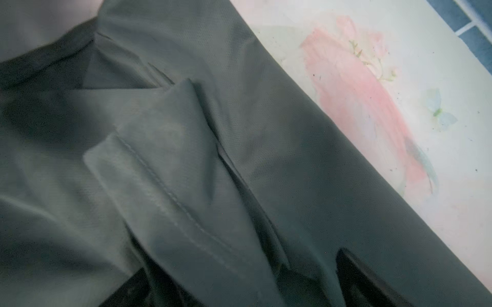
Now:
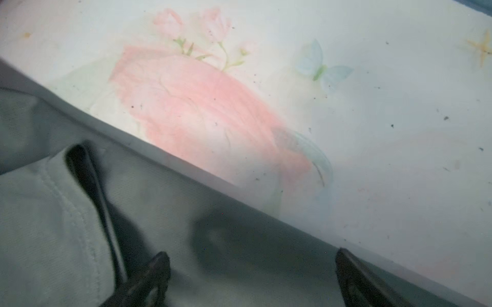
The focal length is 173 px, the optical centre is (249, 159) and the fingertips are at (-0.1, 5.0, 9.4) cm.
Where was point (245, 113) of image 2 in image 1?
[388, 117]
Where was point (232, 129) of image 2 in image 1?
[379, 125]
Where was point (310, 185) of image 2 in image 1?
[423, 189]
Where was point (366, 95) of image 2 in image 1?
[463, 142]
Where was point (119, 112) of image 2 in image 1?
[303, 75]
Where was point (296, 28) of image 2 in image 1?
[427, 73]
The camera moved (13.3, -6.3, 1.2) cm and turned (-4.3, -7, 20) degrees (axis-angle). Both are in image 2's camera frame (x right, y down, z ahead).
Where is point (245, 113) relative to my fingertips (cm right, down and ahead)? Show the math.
In image 1: (388, 117)
Lens distortion: small
Corrected for the turn = (388, 117) rotated by (4.3, 7, -20) degrees = (402, 41)
Parallax in x = 402 − 245 = 157 px
Pixels from centre = 402 − 249 = 153 px
Depth = (focal length × move right − pixels from centre × move ahead) ÷ parallax = (173 × 13.3 − 153 × 1.2) ÷ 157 = (2300.9 − 183.6) ÷ 157 = 2117.3 ÷ 157 = 13.5 cm
Right of the camera ≈ -0.4 cm
Down from the camera ≈ -3.4 cm
Offset = (right, down, depth) − fingertips = (-0.4, -3.4, 13.5) − (-0.1, 5.0, 9.4) = (-0.3, -8.4, 4.1) cm
Between the fingers? no
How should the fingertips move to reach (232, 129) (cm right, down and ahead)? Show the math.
In image 1: (379, 125)
Lens distortion: small
Corrected for the turn = (379, 125) rotated by (4.3, 7, -20) degrees = (394, 55)
Parallax in x = 394 − 232 = 162 px
Pixels from centre = 394 − 249 = 145 px
Depth = (focal length × move right − pixels from centre × move ahead) ÷ parallax = (173 × 13.3 − 145 × 1.2) ÷ 162 = (2300.9 − 174) ÷ 162 = 2126.9 ÷ 162 = 13.1 cm
Right of the camera = (x − centre x) × depth ÷ focal length = (232 − 249) × 13.1 ÷ 173 = -1.3 cm
Down from the camera = (y − centre y) × depth ÷ focal length = (129 − 159) × 13.1 ÷ 173 = -2.3 cm
Offset = (right, down, depth) − fingertips = (-1.3, -2.3, 13.1) − (-0.1, 5.0, 9.4) = (-1.2, -7.3, 3.7) cm
Between the fingers? no
